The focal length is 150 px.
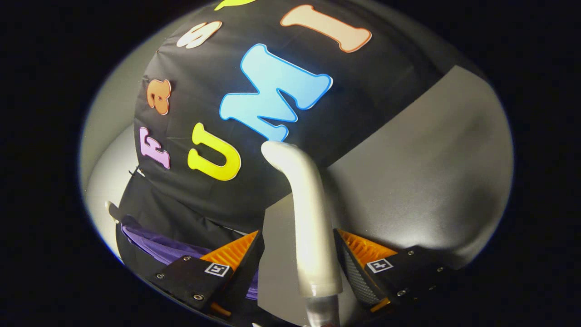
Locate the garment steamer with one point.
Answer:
(308, 213)

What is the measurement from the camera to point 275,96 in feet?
1.368

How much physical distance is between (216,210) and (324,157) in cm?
80.1

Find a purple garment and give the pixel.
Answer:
(154, 243)

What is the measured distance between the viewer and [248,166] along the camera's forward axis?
641mm

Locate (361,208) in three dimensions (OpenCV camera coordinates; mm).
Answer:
(88, 58, 175)

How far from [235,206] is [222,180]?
267mm

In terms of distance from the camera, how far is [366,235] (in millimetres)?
144

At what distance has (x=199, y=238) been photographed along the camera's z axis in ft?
2.729

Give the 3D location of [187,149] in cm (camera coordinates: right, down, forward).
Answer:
(-53.8, -11.4, 60.3)

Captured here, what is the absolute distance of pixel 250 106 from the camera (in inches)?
17.50

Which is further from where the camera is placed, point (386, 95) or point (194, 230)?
point (194, 230)

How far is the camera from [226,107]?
453 millimetres

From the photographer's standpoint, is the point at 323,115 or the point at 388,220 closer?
the point at 388,220

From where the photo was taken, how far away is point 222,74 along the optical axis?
1.179 ft

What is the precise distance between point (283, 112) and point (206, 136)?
353 millimetres

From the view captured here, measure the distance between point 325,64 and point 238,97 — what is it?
30.6 cm

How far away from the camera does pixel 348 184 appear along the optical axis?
219 millimetres

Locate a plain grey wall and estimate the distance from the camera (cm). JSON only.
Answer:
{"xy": [422, 172], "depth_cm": 11.6}

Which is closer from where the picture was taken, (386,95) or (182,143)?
(386,95)
